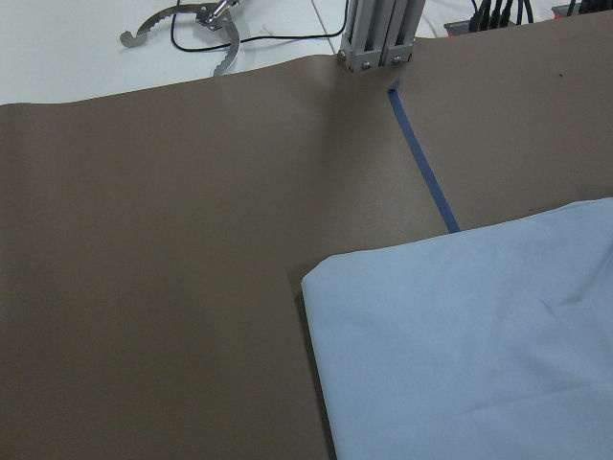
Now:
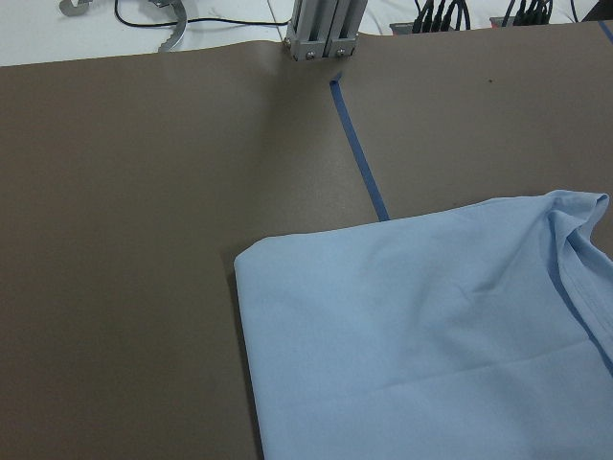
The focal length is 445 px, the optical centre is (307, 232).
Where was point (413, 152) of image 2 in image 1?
[481, 158]
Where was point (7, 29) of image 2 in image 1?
[73, 65]
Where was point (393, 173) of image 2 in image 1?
[460, 181]
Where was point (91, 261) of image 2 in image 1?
[162, 287]
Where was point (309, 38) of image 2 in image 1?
[365, 48]
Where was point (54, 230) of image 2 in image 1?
[126, 258]
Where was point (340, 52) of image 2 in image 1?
[397, 59]
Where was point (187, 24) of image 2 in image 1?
[240, 44]
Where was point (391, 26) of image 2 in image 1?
[445, 26]
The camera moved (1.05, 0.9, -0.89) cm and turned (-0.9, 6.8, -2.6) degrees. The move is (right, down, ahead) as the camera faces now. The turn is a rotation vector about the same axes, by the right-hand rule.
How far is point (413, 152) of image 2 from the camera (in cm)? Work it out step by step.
In image 1: (481, 158)
Lens distortion: small
Corrected for the turn = (481, 158) rotated by (0.9, -6.8, 2.6) degrees = (426, 160)
Shift in x = 426 − 413 = 13 px
Pixels from centre = 426 − 307 = 119 px
Depth = (focal length × move right − pixels from centre × move ahead) / shift = (445 × 1.05 − 119 × (-0.89)) / 13 = (467.25 − (-105.91)) / 13 = 573.16 / 13 = 44.1 cm
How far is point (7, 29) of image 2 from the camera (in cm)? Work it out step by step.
In image 1: (73, 65)
Lens distortion: small
Corrected for the turn = (73, 65) rotated by (0.9, -6.8, 2.6) degrees = (8, 32)
Shift in y = 32 − 29 = 3 px, too small to triangulate
Depth by eye ≈ 54.0 cm
